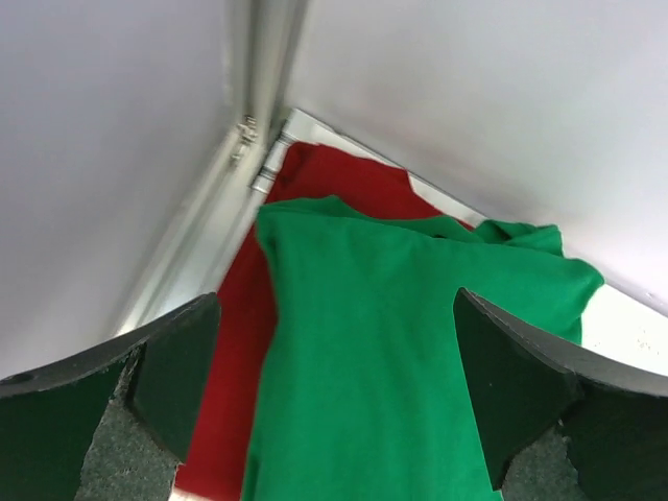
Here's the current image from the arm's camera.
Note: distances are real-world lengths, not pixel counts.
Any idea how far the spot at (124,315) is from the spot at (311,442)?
13.7 cm

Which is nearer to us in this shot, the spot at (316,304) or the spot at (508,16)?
the spot at (508,16)

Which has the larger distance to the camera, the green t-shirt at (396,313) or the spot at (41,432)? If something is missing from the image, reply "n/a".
the green t-shirt at (396,313)

